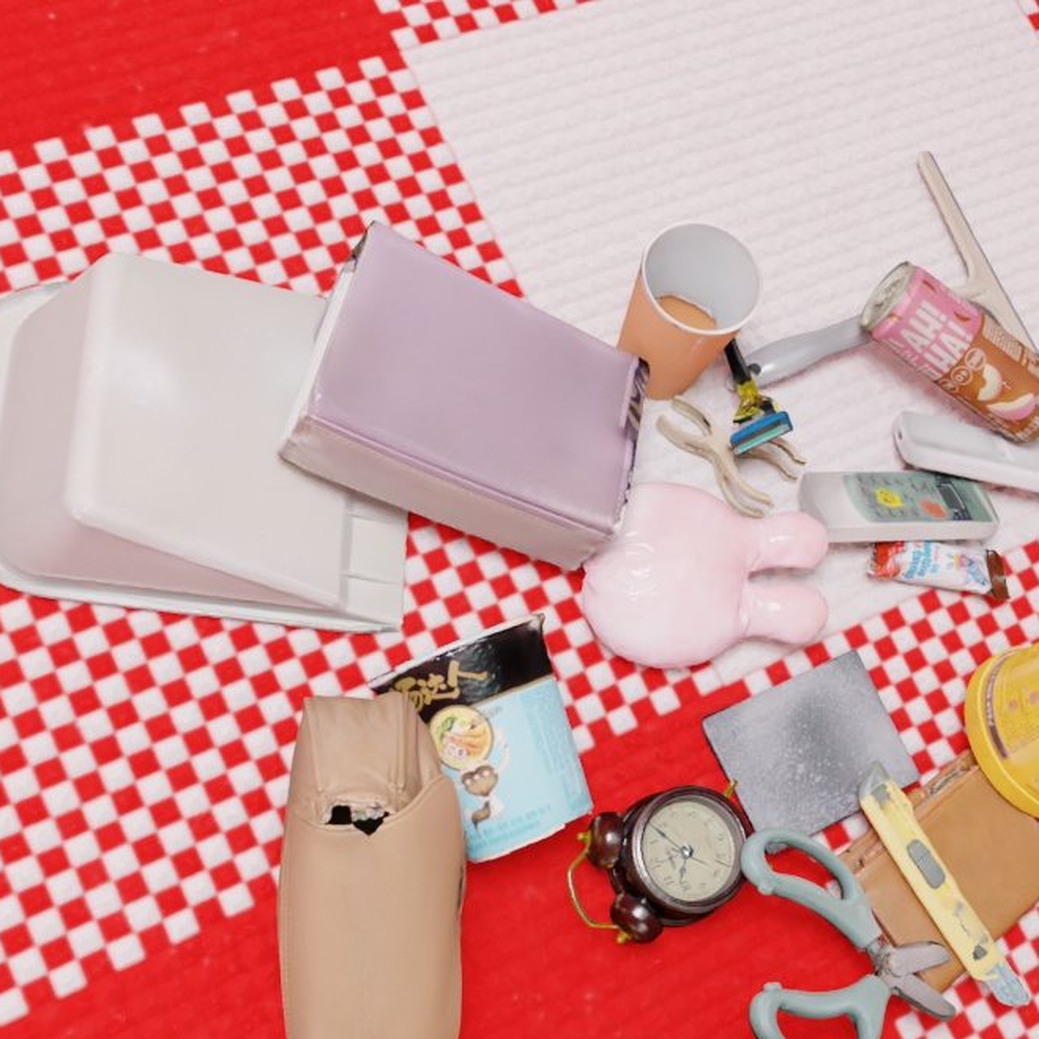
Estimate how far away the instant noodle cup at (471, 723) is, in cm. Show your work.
Opposite edges: (450, 644), (534, 843)
True size ≈ 12.5 cm
Apparent size = √((534 − 450)² + (843 − 644)²) = 216 px
Focal length ≈ 1450 px
Distance = focal length × true size / apparent size = 1450 × 12.5 / 216 = 83.9 cm
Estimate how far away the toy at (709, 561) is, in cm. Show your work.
Opposite edges: (578, 599), (825, 599)
True size ≈ 15.8 cm
Apparent size = 825 − 578 = 247 px
Distance = focal length × true size / apparent size = 1450 × 15.8 / 247 = 92.8 cm
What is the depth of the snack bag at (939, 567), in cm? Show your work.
Opposite edges: (872, 552), (1006, 577)
True size ≈ 9.4 cm
Apparent size = √((1006 − 872)² + (577 − 552)²) = 136 px
Distance = focal length × true size / apparent size = 1450 × 9.4 / 136 = 100.2 cm
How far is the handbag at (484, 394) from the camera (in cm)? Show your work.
Opposite edges: (315, 338), (632, 463)
True size ≈ 20.7 cm
Apparent size = √((632 − 315)² + (463 − 338)²) = 341 px
Distance = focal length × true size / apparent size = 1450 × 20.7 / 341 = 88.0 cm
